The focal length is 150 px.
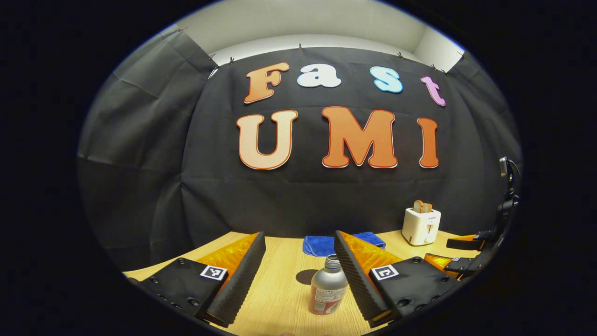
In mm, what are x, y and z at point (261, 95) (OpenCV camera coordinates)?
(-209, -480, 735)

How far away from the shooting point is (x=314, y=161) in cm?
66.1

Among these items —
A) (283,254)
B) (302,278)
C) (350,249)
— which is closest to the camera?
(350,249)

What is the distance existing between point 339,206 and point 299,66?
95.4cm

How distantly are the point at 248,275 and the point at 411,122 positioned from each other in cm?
93.9

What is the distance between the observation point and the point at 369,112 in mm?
657

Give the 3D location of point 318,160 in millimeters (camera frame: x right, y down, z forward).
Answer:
(90, -48, 660)

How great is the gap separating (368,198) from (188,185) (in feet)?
3.221

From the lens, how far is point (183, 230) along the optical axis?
2.006 ft

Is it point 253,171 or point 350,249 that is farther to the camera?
point 253,171

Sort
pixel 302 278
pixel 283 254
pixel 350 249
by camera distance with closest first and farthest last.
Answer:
pixel 350 249 < pixel 302 278 < pixel 283 254

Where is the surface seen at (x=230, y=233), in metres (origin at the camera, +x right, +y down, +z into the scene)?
(-0.358, 0.379, 0.663)

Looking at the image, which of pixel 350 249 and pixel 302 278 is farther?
pixel 302 278

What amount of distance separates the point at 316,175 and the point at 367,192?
0.865 ft

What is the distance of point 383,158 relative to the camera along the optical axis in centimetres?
62.8

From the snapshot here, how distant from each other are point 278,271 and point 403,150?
81.1 cm

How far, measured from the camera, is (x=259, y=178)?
68.0 centimetres

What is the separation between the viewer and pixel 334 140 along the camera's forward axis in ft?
2.140

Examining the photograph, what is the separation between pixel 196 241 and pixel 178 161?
576mm

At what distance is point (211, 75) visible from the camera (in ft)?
2.674

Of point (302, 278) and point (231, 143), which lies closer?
point (302, 278)

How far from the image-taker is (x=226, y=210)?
68.9cm

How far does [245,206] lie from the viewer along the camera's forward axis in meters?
0.682
